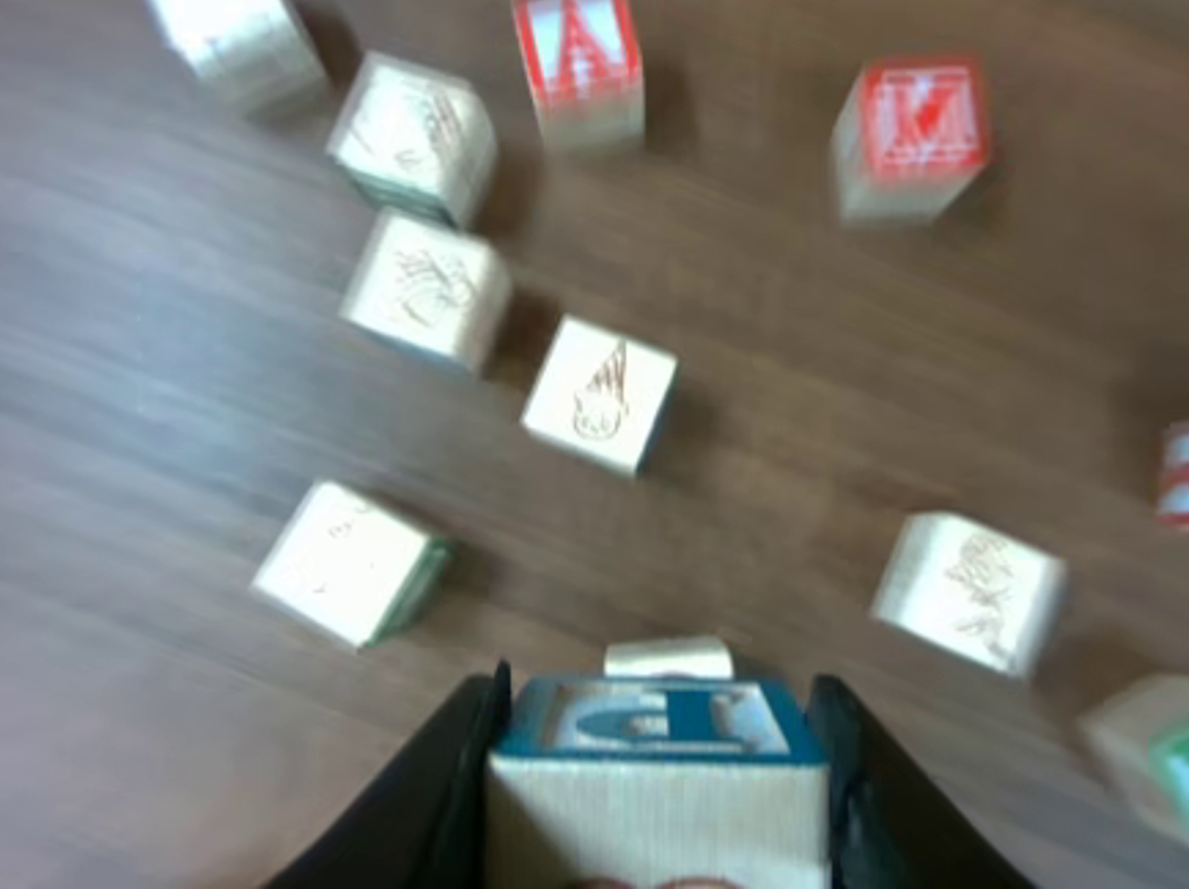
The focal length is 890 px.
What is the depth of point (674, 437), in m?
0.251
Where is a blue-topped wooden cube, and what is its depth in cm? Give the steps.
Location: (654, 775)
Edges: (490, 783), (825, 783)
Span in the image = 825 - 490 = 335 px
True span ~ 2.8 cm
Depth = focal length * true span / span in the image = 890 * 2.8 / 335 = 7.4 cm
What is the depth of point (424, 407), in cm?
25.1
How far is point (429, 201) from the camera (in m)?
0.236
